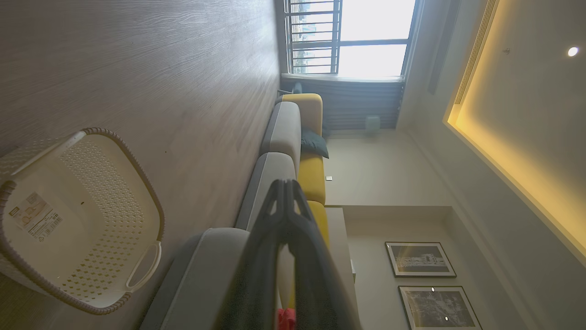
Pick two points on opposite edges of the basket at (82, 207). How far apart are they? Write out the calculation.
Real size ≈ 28.4 cm
Opposite edges: (82, 129), (82, 310)
Size in the image = 310 - 129 = 181 px
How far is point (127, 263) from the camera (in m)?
0.457
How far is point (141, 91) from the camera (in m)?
0.653
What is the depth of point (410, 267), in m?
2.090
